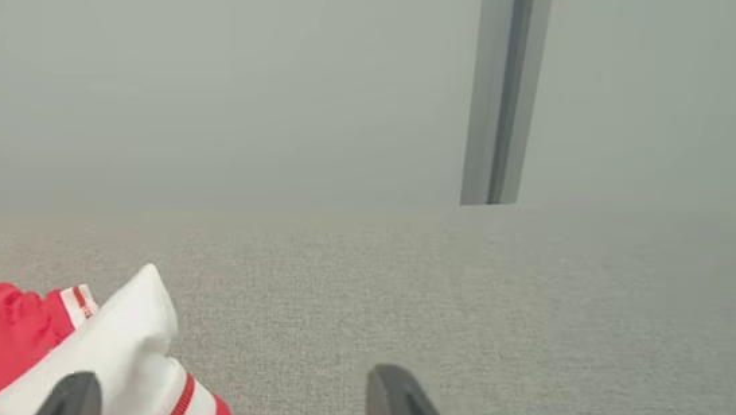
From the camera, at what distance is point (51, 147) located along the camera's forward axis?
2.527ft

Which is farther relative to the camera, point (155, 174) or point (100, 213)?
point (155, 174)

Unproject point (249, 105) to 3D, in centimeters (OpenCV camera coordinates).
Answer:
(-13.5, -11.4, 77.1)

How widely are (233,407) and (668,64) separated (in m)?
0.68

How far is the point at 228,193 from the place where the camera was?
2.632 ft

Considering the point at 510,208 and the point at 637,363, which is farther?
the point at 510,208

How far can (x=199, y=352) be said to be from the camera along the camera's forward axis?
0.30m

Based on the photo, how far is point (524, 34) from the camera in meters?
0.77

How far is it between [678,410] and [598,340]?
52mm

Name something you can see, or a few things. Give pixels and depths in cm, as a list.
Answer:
- white cuff [137,320]: 18.5 cm

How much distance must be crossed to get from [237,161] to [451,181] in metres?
0.25

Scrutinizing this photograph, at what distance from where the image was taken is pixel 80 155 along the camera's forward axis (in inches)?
30.59

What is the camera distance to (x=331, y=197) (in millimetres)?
818

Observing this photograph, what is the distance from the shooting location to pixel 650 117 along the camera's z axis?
0.82 meters

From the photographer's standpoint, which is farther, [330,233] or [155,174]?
[155,174]

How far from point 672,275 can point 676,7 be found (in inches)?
17.75

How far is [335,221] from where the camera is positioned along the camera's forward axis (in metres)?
0.47

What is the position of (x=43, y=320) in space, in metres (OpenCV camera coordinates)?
(-0.157, 0.052, 0.299)
